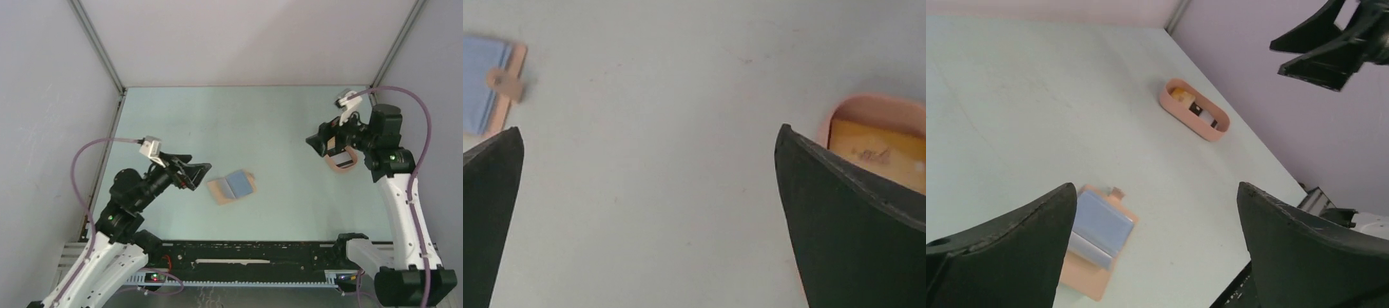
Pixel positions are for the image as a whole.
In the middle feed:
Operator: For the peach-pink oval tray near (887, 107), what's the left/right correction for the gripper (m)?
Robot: 0.204 m right
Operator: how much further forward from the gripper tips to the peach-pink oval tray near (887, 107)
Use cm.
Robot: 15.0 cm
